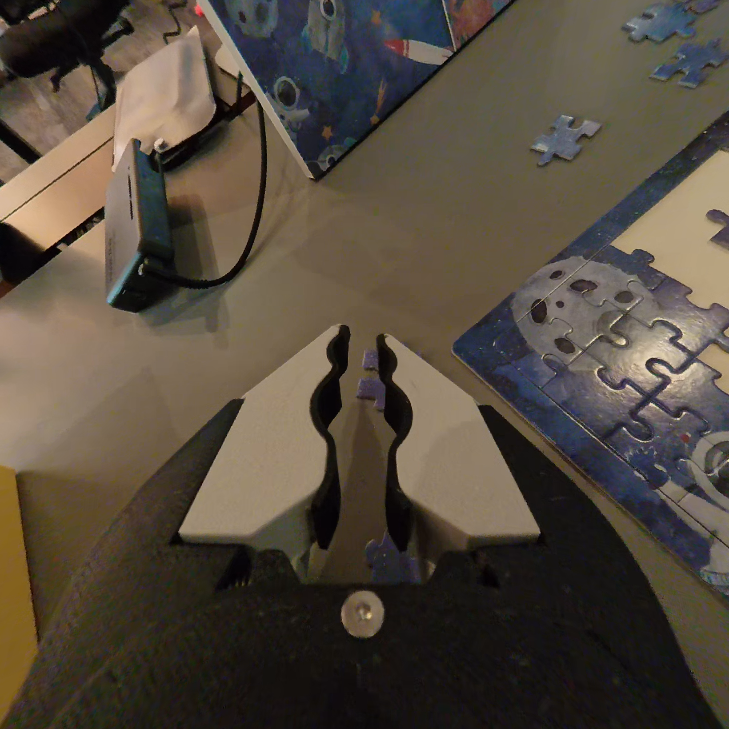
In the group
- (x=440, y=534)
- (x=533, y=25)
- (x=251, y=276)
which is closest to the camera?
(x=440, y=534)

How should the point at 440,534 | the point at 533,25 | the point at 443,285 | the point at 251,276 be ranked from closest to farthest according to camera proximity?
the point at 440,534 < the point at 443,285 < the point at 251,276 < the point at 533,25

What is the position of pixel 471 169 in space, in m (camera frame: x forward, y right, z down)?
(0.228, 0.068, -0.124)

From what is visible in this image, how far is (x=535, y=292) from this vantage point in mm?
183

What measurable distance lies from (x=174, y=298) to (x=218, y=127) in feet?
0.603

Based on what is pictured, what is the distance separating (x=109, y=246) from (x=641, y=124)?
350mm

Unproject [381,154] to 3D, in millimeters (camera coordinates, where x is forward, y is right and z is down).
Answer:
(257, 12, -149)

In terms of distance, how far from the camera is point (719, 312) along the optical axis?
155mm

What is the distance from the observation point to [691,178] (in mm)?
184

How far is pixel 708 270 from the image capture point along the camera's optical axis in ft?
0.538

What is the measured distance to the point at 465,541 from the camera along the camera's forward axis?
63 millimetres

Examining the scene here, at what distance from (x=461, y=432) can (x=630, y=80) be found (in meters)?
0.275

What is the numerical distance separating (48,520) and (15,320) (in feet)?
0.595

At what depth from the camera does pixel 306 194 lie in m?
0.261

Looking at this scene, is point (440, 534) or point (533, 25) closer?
point (440, 534)

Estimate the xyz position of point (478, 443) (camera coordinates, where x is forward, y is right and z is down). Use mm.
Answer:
(83, 26, 18)

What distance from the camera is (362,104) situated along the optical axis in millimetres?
254

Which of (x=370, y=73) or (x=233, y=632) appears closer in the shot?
(x=233, y=632)

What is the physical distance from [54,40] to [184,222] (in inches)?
71.43

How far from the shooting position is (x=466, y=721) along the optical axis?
4.0 centimetres

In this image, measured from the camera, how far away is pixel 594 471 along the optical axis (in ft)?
0.473

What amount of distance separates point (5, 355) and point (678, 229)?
44.6 centimetres
